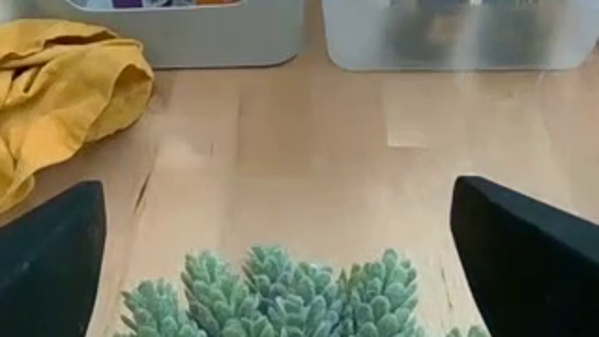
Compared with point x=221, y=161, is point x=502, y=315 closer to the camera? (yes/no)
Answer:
yes
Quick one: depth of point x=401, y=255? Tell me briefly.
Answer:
Point x=401, y=255 appears at a camera distance of 32.9 centimeters.
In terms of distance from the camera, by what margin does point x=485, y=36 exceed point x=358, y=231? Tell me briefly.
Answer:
The distance from the camera to point x=485, y=36 exceeds that to point x=358, y=231 by 6.2 centimeters.
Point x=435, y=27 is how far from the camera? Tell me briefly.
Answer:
Measured from the camera, point x=435, y=27 is 39.3 centimeters away.
